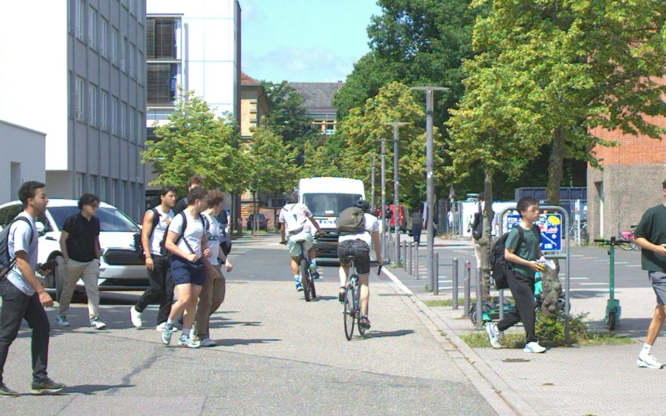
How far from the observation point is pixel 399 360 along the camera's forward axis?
784 inches

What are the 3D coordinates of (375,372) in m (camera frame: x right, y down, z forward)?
(0.42, 1.62, 18.58)

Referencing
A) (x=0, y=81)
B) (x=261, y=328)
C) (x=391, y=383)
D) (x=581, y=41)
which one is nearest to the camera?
(x=391, y=383)

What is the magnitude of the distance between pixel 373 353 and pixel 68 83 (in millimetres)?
60841

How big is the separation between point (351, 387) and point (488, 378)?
1.73 metres

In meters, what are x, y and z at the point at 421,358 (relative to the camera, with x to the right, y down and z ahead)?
(0.96, 1.61, 20.24)

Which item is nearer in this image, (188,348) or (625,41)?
(188,348)

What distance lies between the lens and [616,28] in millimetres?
21773

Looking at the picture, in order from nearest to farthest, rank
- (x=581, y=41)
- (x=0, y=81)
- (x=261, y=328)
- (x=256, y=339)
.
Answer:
1. (x=581, y=41)
2. (x=256, y=339)
3. (x=261, y=328)
4. (x=0, y=81)

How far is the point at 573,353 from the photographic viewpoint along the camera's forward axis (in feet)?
67.2

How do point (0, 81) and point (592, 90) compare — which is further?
point (0, 81)

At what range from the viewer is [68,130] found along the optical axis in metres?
80.0

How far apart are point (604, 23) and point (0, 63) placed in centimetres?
5081

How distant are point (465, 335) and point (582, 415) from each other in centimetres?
908

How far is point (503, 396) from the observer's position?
1639cm

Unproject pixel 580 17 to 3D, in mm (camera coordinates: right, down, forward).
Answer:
(2860, -2189, 21742)

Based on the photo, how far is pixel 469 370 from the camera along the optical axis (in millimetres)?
18827

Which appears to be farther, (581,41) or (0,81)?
(0,81)

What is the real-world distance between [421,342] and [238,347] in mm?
2638

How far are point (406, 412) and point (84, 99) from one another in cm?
6634

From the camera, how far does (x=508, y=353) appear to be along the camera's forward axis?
20.5 meters

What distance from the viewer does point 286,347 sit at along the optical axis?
69.4 ft

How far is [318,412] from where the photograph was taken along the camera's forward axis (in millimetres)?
14938
